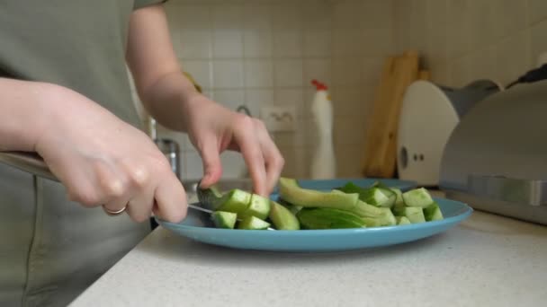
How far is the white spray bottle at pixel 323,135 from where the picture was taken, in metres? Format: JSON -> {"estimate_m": 1.787}
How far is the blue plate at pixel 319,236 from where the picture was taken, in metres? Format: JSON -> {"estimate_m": 0.717}
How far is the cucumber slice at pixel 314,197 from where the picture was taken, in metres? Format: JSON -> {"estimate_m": 0.816}
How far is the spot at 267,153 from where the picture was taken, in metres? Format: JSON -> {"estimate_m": 0.955}
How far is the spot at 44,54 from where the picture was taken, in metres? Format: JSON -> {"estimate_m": 0.920}
